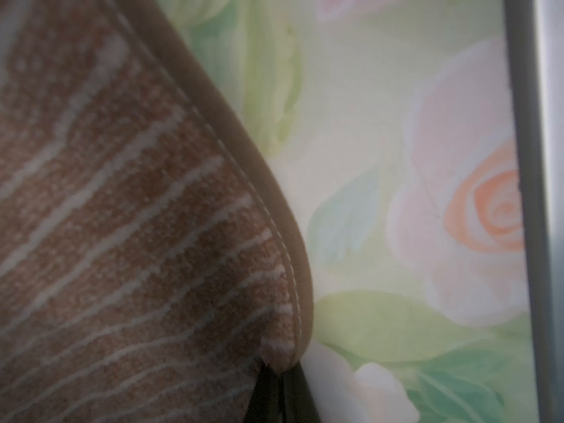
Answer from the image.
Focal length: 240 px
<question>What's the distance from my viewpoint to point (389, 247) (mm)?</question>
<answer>75 mm</answer>
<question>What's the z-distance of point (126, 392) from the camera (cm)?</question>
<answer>8.9 cm</answer>
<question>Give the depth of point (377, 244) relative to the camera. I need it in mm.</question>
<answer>75 mm</answer>
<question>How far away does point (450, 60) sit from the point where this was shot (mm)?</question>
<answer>60 mm</answer>
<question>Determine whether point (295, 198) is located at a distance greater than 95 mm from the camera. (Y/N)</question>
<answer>N</answer>
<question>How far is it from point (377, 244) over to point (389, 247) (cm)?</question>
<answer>0.4 cm</answer>
